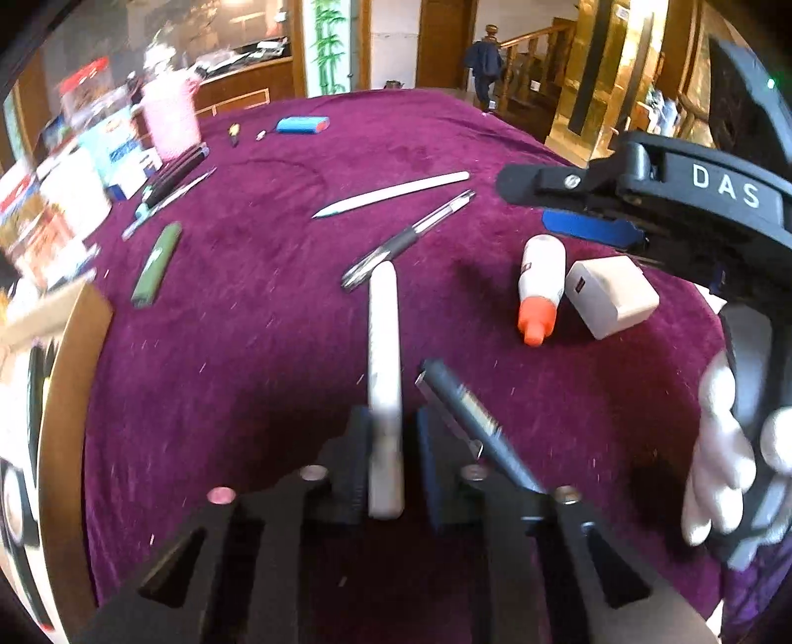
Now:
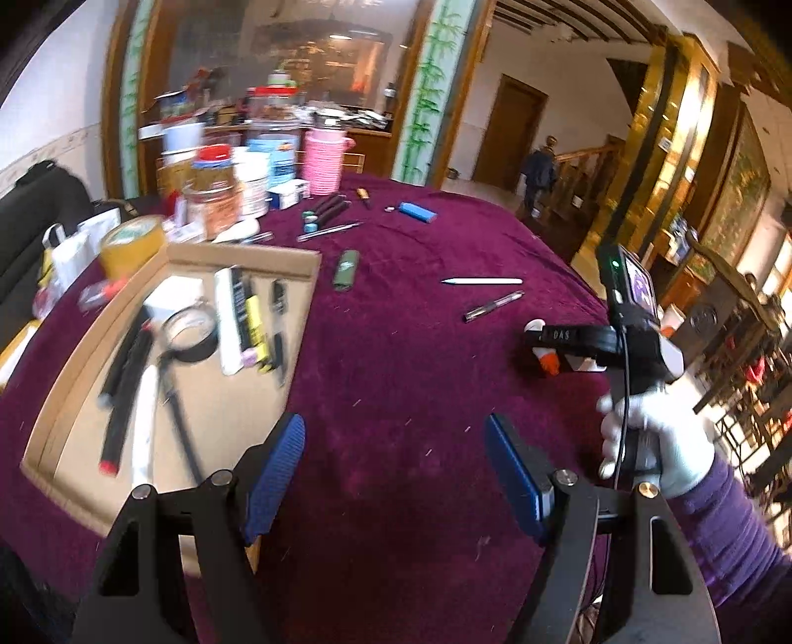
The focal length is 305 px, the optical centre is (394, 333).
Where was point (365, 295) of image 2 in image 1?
[175, 300]
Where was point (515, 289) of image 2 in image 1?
[457, 191]
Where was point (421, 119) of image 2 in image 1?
[327, 32]
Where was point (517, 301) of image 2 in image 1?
[462, 212]
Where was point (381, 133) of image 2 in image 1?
[280, 60]
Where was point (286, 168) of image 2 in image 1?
[123, 149]
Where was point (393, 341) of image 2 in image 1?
[198, 391]
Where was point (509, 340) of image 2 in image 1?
[448, 306]
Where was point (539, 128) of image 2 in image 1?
[477, 18]
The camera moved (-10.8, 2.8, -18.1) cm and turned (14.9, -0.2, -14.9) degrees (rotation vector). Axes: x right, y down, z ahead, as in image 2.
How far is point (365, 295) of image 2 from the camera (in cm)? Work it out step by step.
Match in image 1: (175, 300)
Lens distortion: too large to triangulate
Depth ≈ 35.0 cm
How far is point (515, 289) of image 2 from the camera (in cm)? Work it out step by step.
Match in image 1: (457, 191)
Lens distortion: too large to triangulate
Depth ≈ 44.4 cm
